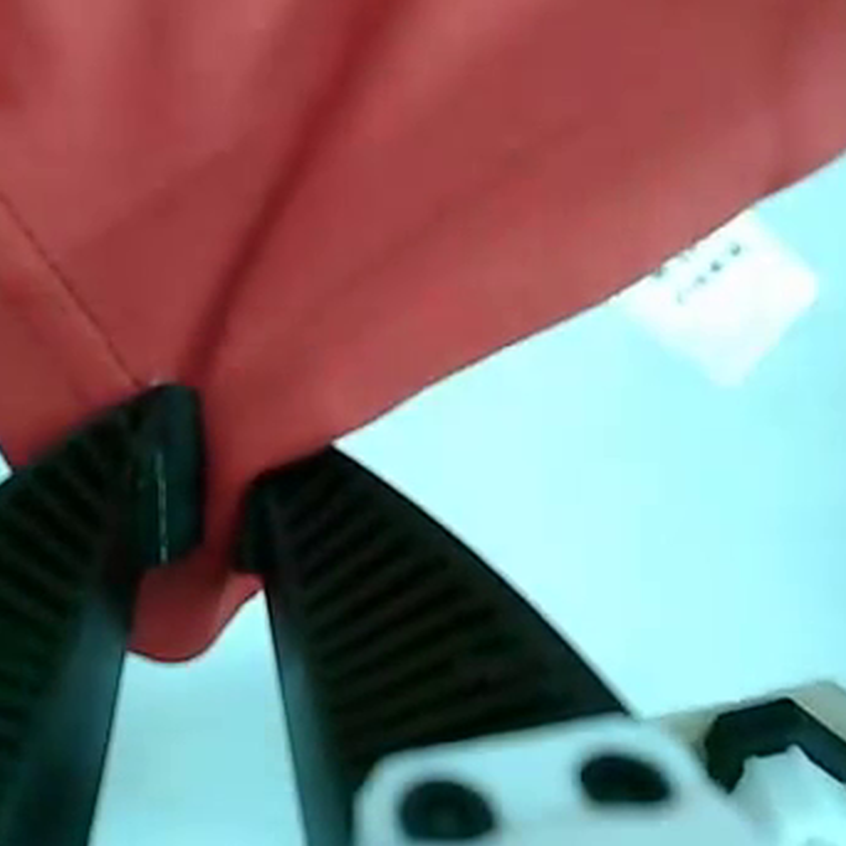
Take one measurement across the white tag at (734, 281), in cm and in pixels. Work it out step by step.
Actual span ≈ 2.3 cm
Opposite edges: (670, 350), (778, 235)
Apparent span = √((778 − 670)² + (350 − 235)²) = 158 px
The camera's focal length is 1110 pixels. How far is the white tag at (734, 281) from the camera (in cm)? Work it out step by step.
Depth = focal length × actual span / apparent span = 1110 × 2.3 / 158 = 16.2 cm
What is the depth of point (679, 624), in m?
0.194
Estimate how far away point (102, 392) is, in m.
0.140
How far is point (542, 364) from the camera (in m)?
0.170
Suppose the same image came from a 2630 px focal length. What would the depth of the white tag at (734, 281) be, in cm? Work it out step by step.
Depth = focal length × actual span / apparent span = 2630 × 2.3 / 158 = 38.3 cm
